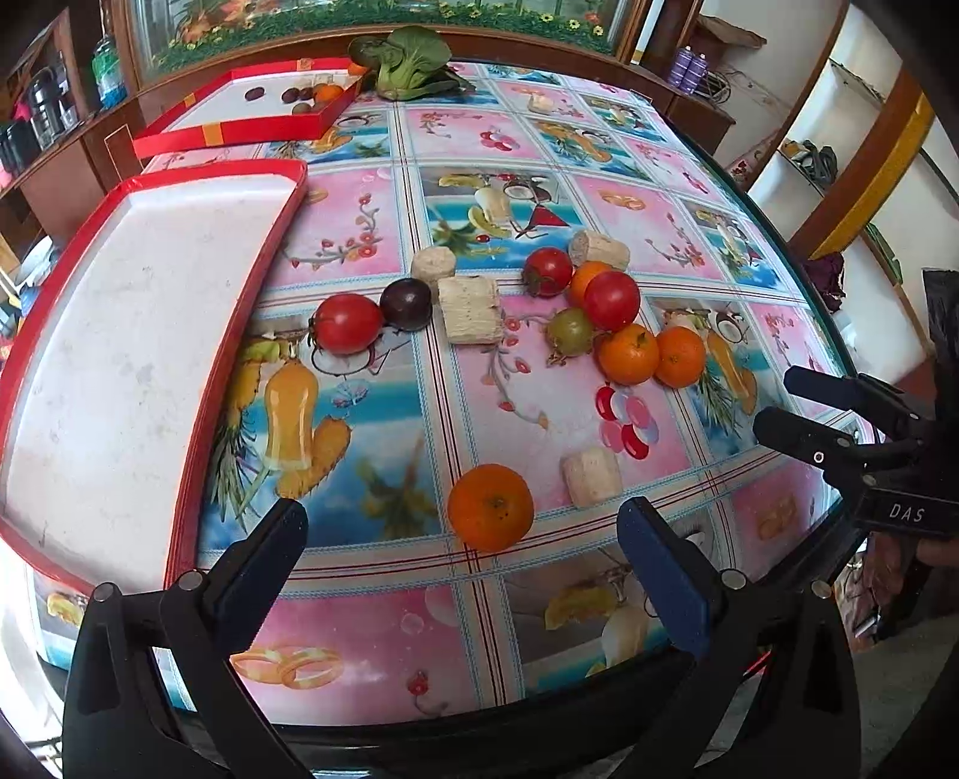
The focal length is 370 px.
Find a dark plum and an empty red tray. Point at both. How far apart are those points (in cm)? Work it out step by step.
Dark plum: at (406, 303), depth ≈ 17.8 cm
Empty red tray: at (150, 330), depth ≈ 16.7 cm
Gap across the image ≈ 16.6 cm
Depth gap = 17.8 - 16.7 = 1.1 cm
Total distance = √(gap across the image² + depth gap²) = √(16.6² + 1.1²) = 16.6 cm
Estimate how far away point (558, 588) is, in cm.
14.6
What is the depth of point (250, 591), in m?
0.069
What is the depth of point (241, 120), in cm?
24.4
